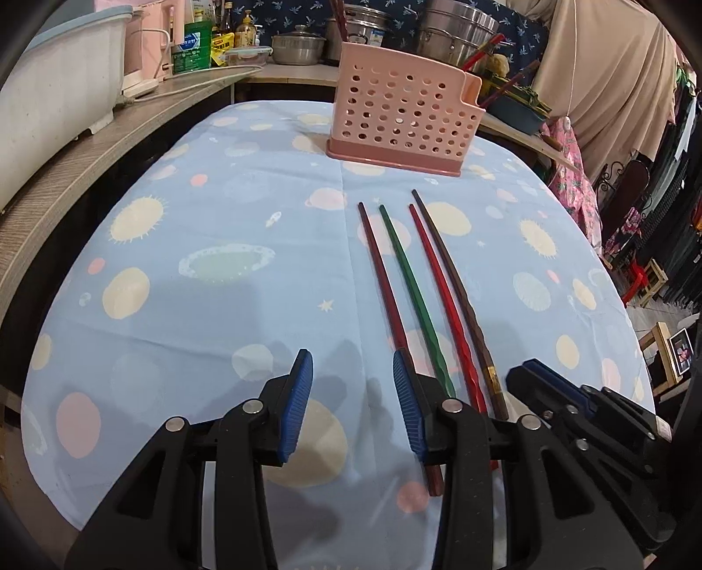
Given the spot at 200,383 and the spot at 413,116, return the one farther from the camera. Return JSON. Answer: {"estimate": "spot at 413,116"}
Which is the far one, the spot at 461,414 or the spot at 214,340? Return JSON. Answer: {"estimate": "spot at 214,340"}
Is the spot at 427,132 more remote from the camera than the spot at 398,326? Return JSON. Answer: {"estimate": true}
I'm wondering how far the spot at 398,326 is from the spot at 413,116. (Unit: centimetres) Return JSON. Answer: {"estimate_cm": 24.1}
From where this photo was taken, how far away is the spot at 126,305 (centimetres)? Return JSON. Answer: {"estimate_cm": 14.5}
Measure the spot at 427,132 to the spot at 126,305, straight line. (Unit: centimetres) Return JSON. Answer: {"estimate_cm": 34.9}
